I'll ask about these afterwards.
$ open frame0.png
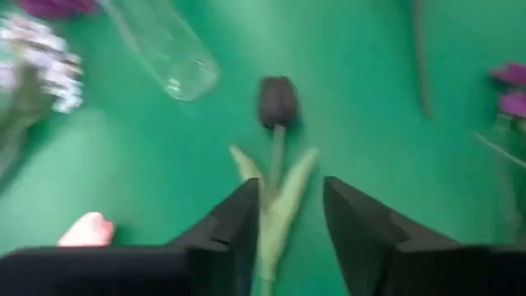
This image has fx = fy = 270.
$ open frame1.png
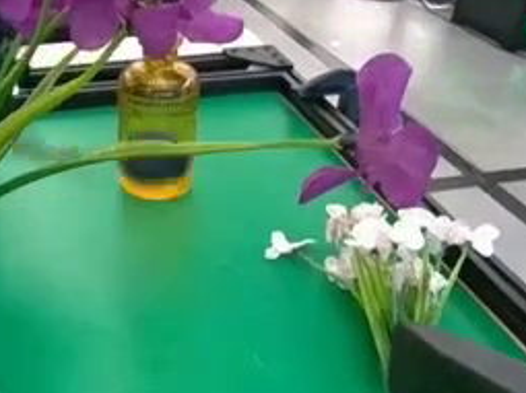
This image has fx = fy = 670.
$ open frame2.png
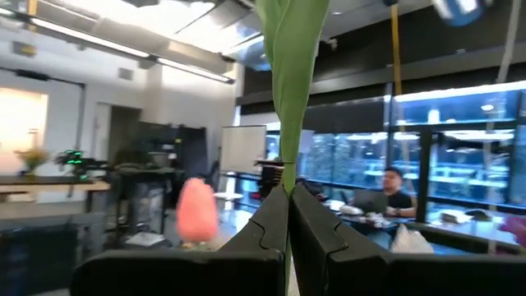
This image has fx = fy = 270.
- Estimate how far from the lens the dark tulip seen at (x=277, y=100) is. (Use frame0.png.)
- about 21.5 cm
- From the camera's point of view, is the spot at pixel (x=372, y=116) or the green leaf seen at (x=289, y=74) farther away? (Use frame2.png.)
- the spot at pixel (x=372, y=116)
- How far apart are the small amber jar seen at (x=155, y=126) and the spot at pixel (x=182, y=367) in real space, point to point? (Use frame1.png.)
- about 20.2 cm
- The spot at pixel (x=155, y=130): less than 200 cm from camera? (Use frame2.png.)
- no
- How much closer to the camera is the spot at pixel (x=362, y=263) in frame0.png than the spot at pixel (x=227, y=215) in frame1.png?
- 48.4 cm
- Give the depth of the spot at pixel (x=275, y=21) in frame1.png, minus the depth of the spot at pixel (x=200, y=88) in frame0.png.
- 327.1 cm
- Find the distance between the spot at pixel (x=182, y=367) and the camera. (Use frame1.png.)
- about 40.7 cm
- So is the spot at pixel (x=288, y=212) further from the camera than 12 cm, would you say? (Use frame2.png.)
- no
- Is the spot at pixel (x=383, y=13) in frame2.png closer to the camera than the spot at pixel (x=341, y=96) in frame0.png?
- no
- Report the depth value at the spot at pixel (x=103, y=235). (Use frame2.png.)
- about 254.1 cm
